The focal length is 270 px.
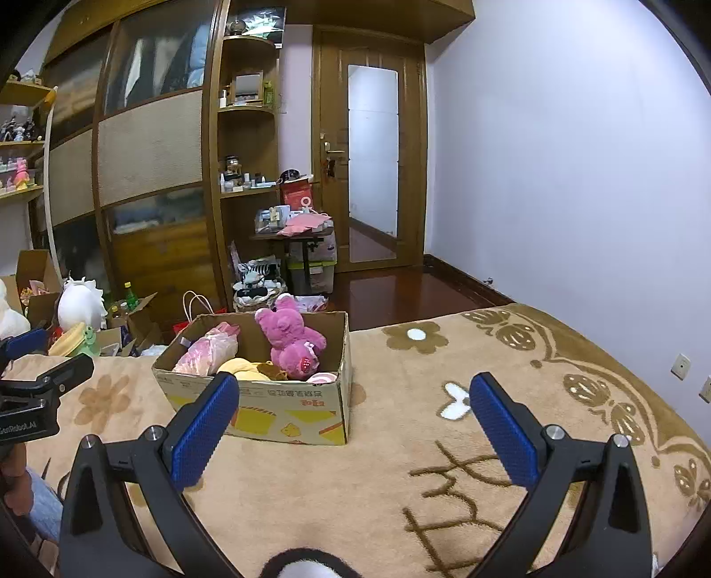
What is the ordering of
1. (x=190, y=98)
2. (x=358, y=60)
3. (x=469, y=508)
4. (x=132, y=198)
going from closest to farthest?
(x=469, y=508), (x=190, y=98), (x=132, y=198), (x=358, y=60)

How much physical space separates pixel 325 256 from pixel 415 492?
145.0cm

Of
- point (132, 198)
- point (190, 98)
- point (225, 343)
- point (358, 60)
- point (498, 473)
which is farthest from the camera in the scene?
point (358, 60)

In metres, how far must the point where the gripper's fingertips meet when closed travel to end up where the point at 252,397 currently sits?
0.182

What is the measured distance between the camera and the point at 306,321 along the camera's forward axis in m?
0.377

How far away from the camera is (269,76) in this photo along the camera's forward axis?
1.091 metres

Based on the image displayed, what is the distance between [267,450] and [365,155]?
6.385 feet

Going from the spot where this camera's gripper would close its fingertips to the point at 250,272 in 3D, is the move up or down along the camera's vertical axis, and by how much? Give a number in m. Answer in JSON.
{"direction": "up", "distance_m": 0.151}

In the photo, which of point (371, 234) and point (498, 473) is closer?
point (498, 473)

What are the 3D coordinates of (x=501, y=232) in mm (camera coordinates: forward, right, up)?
(1434, 868, 373)

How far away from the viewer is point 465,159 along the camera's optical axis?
1.580 meters

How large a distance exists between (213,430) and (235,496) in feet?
0.776

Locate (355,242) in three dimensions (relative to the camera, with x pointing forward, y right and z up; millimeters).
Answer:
(2056, 8, 402)

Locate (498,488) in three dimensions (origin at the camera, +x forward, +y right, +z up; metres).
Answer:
(0.209, 0.154, -0.208)

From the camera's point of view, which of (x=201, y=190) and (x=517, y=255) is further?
(x=517, y=255)

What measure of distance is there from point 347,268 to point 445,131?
1310mm

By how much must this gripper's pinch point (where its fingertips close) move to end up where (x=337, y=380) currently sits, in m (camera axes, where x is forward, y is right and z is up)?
(0.120, -0.018, -0.043)

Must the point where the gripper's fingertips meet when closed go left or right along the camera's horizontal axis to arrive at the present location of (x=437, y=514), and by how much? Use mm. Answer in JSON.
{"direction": "right", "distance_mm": 80}

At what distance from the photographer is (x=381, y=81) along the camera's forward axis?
1.581 metres

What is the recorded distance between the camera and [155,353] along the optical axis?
786 mm

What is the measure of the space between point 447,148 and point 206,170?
1615 millimetres

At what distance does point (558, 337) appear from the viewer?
1.487ft

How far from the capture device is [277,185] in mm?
1348

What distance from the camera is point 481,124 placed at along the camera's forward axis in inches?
52.79

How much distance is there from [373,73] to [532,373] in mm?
2127

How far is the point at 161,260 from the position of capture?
1196 mm

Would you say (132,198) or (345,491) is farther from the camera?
(132,198)
